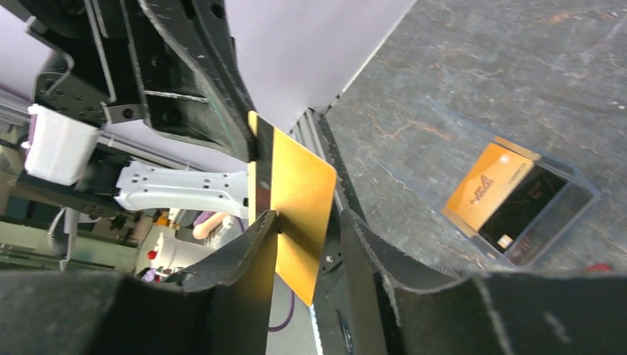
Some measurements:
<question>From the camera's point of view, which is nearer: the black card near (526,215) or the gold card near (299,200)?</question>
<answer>The gold card.</answer>
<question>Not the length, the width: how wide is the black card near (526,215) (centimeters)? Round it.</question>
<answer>3 cm.</answer>
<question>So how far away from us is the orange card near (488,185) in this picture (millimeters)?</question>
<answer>338 mm.</answer>
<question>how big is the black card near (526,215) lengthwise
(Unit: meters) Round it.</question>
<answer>0.08 m.</answer>
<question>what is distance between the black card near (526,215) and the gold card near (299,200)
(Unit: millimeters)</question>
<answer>260 mm.</answer>
